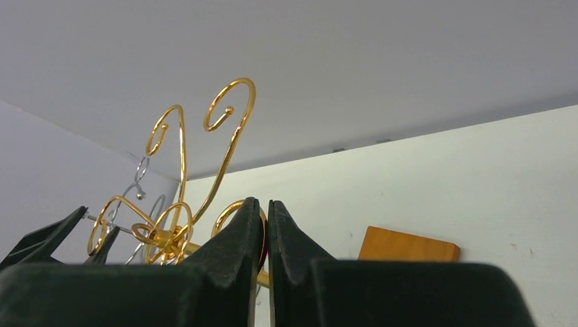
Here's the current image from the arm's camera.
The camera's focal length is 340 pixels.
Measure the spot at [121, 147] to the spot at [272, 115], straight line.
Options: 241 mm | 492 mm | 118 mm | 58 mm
492 mm
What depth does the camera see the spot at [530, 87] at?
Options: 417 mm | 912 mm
417 mm
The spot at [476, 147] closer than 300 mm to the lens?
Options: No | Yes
No
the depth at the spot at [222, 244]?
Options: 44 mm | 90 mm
90 mm
